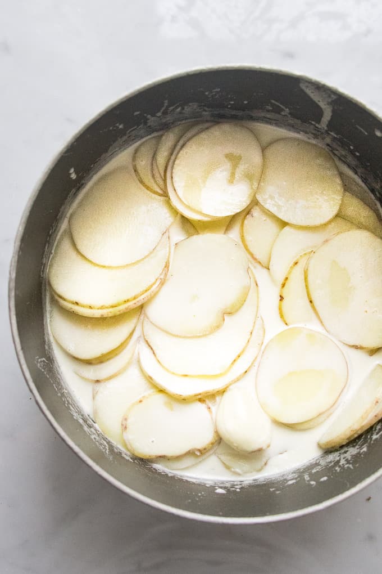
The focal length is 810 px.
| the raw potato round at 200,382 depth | 0.468 m |
